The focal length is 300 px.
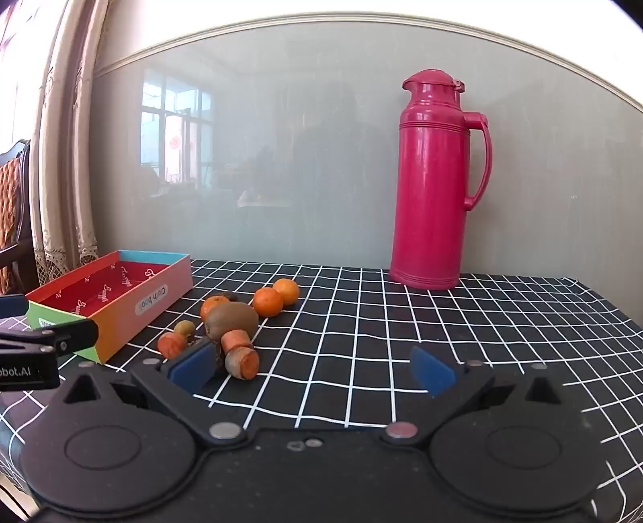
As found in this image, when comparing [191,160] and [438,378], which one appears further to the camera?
[191,160]

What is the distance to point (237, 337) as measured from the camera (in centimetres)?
28.9

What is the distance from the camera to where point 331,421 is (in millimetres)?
222

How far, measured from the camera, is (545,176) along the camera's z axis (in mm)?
495

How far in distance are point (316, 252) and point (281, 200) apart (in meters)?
0.132

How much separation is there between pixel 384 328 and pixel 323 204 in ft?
1.048

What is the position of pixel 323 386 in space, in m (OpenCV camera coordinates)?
(0.008, 0.105, 0.265)

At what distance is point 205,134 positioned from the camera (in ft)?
1.925

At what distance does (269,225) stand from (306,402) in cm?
45.2

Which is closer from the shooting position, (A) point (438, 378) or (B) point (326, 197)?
(A) point (438, 378)

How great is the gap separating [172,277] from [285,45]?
52.2 centimetres

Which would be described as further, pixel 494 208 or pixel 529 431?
pixel 494 208

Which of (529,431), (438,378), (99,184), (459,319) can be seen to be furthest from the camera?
(99,184)

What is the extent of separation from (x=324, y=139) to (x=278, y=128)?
10.0 centimetres

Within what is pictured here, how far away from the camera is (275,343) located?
0.333 meters

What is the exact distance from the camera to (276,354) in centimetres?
31.1

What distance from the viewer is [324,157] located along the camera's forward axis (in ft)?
1.872

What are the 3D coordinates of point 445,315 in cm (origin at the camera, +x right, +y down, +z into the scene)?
(18.8, 5.9, 40.1)

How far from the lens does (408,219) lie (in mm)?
493

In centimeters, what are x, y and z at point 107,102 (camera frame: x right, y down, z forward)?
(-58.4, -48.2, 58.3)

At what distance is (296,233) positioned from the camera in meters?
0.627

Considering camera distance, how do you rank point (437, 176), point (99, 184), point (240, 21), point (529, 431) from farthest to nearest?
point (99, 184)
point (240, 21)
point (437, 176)
point (529, 431)

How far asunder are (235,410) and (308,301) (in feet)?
0.770
